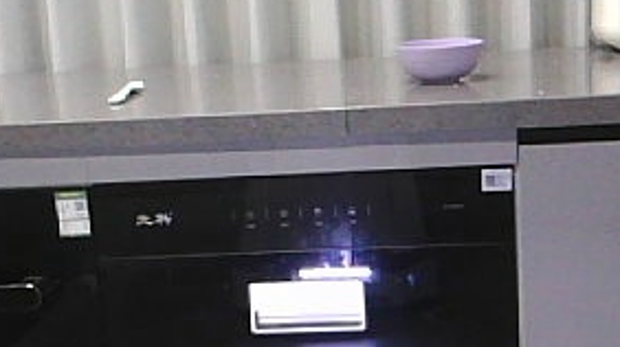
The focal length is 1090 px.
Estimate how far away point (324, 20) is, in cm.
205.3
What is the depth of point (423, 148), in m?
1.47
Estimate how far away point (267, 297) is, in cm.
153.0
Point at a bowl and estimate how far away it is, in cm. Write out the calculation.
Location: (429, 58)
Edge pixels: (401, 60), (475, 60)
Apparent size = 475 − 401 = 74 px
Real size ≈ 10.9 cm
Distance = focal length × real size ÷ apparent size = 1090 × 10.9 ÷ 74 = 160.6 cm
